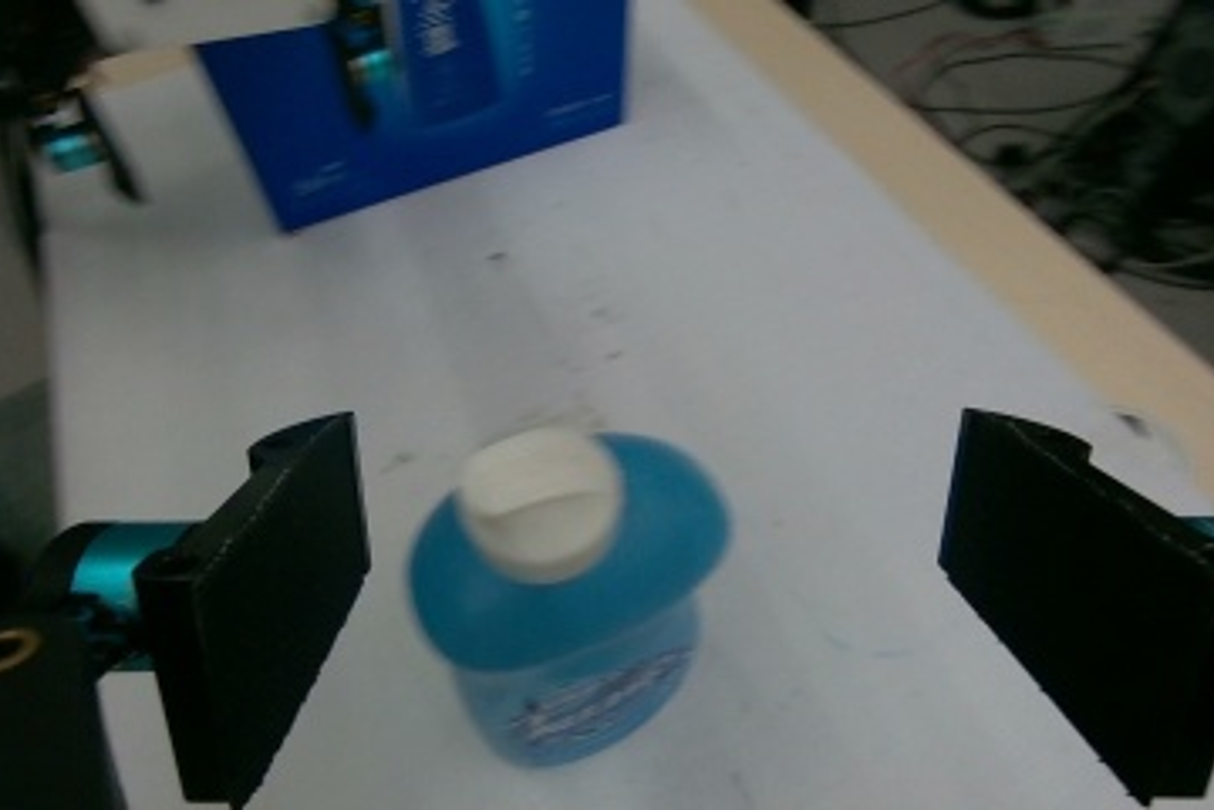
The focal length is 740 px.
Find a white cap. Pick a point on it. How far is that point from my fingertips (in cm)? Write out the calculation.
Where the fingertips would meet: at (633, 446), depth ≈ 11.2 cm
White cap: at (537, 480), depth ≈ 13.5 cm
Ahead = object depth − fingertip depth = 13.5 − 11.2 = 2.3 cm
Right of the fingertips ≈ -1.6 cm
Down from the fingertips ≈ 0.8 cm
Total distance = √(ahead² + right² + down²) = √(2.3² + (-1.6)² + 0.8²) = 2.9 cm
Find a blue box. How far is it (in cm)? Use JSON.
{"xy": [470, 65], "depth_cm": 42.7}
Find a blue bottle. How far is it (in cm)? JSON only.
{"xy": [568, 548], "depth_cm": 14.0}
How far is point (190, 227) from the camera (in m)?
0.469
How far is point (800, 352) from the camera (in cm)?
40.2
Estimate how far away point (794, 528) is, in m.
0.345
